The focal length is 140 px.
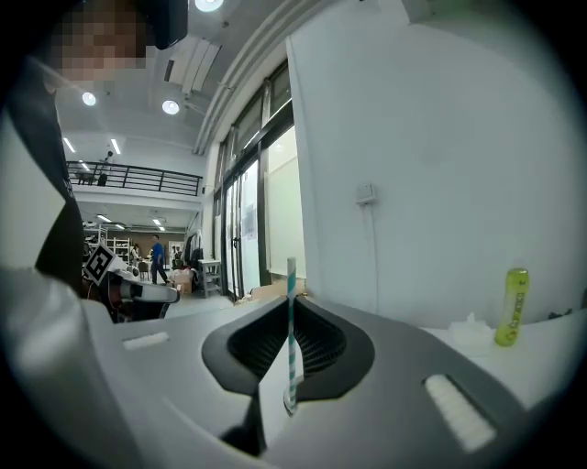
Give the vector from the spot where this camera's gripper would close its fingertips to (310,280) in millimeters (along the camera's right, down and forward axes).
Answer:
(100, 227, 650)

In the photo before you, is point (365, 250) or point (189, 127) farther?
point (189, 127)

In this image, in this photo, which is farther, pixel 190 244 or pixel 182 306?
pixel 190 244

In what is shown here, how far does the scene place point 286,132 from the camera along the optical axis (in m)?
1.563

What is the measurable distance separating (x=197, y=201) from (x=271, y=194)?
3707mm

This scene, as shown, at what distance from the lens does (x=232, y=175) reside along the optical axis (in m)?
2.621

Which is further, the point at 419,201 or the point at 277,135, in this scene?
the point at 277,135

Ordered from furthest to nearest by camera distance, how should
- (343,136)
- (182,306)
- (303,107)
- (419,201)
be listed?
(182,306), (303,107), (343,136), (419,201)

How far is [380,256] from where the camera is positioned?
1.717ft

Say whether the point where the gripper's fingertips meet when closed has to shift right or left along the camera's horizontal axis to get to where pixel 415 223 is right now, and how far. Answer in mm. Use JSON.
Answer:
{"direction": "right", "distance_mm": 470}

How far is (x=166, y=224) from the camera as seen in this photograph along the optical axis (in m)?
3.740

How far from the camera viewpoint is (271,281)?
165.9 centimetres

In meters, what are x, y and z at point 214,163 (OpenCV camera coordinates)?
(-2.489, -2.125, 3.713)

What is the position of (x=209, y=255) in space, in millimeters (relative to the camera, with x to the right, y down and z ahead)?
(-2337, 655, 3460)

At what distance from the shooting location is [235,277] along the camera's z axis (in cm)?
234.7

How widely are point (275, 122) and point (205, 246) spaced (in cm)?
342.8

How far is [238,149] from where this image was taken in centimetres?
270.0

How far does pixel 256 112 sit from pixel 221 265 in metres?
3.381

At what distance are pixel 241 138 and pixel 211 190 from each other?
1.837 m

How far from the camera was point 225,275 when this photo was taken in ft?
9.279

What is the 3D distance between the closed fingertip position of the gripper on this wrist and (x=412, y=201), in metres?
0.599

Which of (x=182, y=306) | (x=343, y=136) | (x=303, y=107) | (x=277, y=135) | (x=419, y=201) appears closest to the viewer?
(x=419, y=201)

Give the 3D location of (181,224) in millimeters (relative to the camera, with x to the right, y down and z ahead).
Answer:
(-3953, -232, 4061)

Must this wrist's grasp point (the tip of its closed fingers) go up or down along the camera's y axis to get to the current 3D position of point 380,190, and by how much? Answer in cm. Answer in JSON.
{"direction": "up", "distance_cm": 23.2}

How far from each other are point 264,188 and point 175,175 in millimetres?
4160

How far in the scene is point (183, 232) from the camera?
4.273 metres

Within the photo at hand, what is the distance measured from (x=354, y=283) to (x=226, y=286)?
302.7cm
